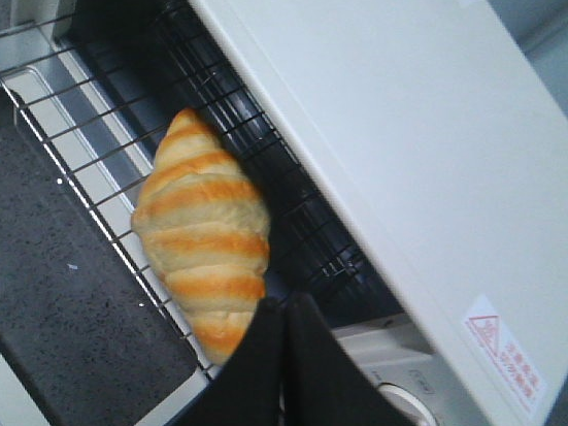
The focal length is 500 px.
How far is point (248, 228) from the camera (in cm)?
27.8
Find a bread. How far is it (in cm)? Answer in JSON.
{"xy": [199, 218], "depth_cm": 26.4}
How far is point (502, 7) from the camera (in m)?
0.475
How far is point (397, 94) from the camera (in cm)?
25.2
